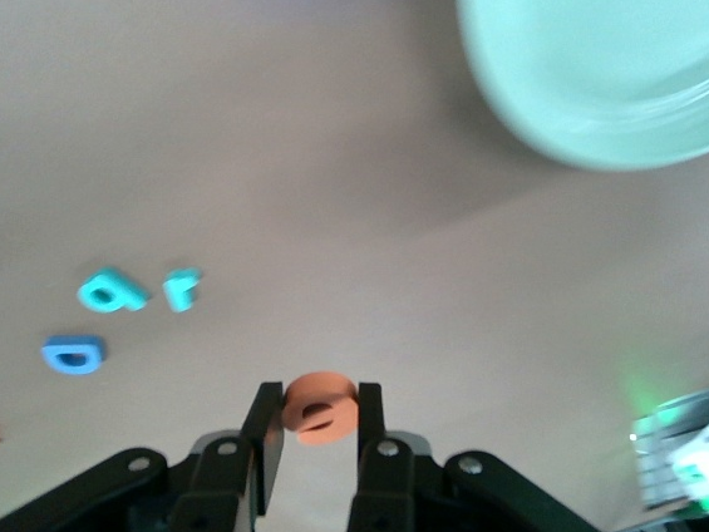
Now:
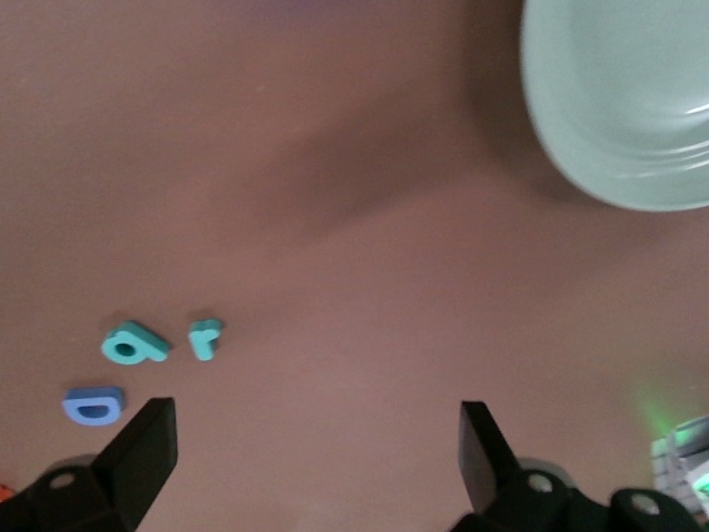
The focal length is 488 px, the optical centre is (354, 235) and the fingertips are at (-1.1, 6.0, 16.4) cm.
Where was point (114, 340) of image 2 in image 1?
[92, 285]
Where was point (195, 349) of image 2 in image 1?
[173, 299]
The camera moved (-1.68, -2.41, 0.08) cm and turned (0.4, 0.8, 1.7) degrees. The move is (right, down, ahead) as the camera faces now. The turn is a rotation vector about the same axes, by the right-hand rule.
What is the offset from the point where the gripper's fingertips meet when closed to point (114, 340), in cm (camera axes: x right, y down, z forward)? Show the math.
Same point in image 1: (92, 285)
Lens distortion: small
With the camera's turn undone = (92, 285) rotated by (-0.4, -0.8, -1.7) degrees = (85, 297)
Shift in y = 297 - 340 = -43 px
Pixels from centre = 297 - 235 = 62 px
Depth = (focal length * move down - pixels from centre * move ahead) / shift = (488 * (-2.41) - 62 * 0.08) / (-43) = (-1176.08 - 4.96) / (-43) = -1181.04 / (-43) = 27.5 cm
Right of the camera ~ -13.6 cm
Down from the camera ~ 6.0 cm
Offset = (right, down, depth) - fingertips = (-13.6, 6.0, 27.5) - (-1.1, 6.0, 16.4) = (-12.5, 0.0, 11.1) cm
If I closed now, would that point be between the fingertips? no
